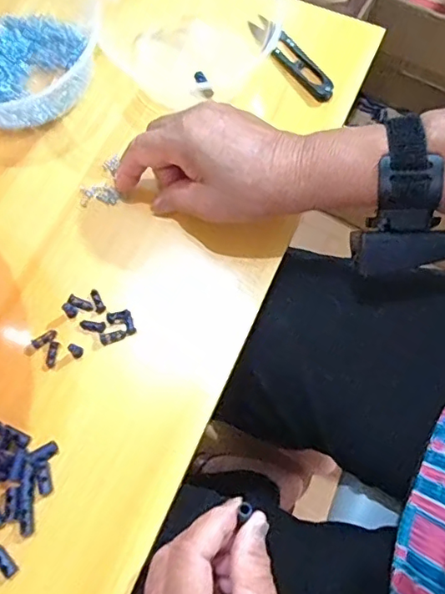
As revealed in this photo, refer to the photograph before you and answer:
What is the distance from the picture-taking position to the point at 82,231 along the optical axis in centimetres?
39.4

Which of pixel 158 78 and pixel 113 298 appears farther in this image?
pixel 158 78

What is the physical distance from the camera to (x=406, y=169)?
0.30m

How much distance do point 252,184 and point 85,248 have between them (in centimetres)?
13.7

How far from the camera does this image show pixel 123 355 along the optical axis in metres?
0.37

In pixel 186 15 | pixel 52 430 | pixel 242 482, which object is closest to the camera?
pixel 52 430

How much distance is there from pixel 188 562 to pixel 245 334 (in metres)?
0.14

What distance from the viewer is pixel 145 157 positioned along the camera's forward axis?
352 millimetres

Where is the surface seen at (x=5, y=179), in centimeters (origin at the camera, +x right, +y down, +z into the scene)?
(-16.5, -9.0, 40.8)

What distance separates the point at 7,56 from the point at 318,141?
0.886 feet

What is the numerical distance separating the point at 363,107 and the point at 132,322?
0.78m

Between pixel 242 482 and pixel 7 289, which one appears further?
pixel 242 482

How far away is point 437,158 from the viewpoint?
29.9cm

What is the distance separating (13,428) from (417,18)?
30.88 inches

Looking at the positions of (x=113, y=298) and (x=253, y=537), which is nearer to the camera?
(x=253, y=537)

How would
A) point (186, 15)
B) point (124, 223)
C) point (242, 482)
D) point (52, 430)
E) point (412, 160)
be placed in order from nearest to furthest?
point (412, 160) → point (52, 430) → point (124, 223) → point (186, 15) → point (242, 482)

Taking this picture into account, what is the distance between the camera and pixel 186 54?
1.419 ft

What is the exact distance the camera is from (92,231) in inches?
15.52

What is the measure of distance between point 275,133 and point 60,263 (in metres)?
0.18

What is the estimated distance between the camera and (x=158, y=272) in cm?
38.3

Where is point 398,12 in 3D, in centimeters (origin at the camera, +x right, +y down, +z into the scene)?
(26.8, -43.4, 78.1)

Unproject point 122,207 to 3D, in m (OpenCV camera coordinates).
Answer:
(-0.074, -0.067, 0.397)

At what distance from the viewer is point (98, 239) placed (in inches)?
15.44
